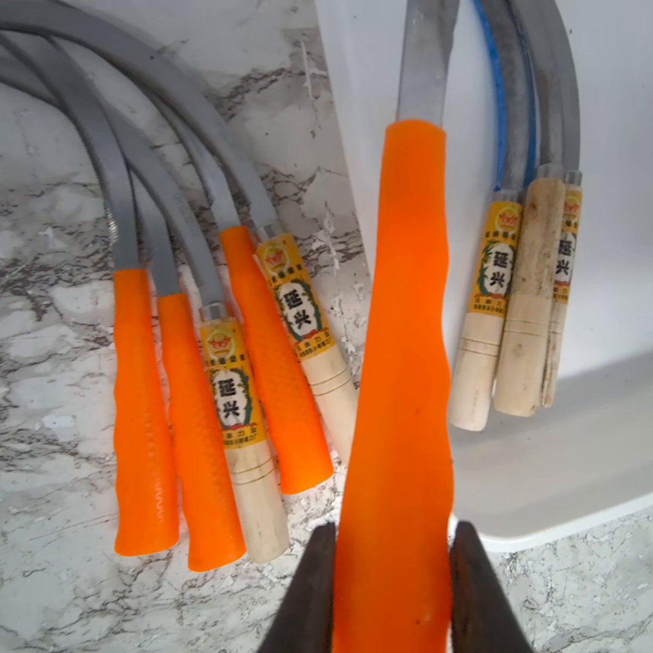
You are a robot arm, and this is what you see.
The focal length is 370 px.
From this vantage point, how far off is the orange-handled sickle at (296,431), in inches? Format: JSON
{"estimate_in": 8.3}

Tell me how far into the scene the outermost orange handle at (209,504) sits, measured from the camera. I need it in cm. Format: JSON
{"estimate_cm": 20.4}

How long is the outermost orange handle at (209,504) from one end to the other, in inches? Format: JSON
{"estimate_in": 5.7}

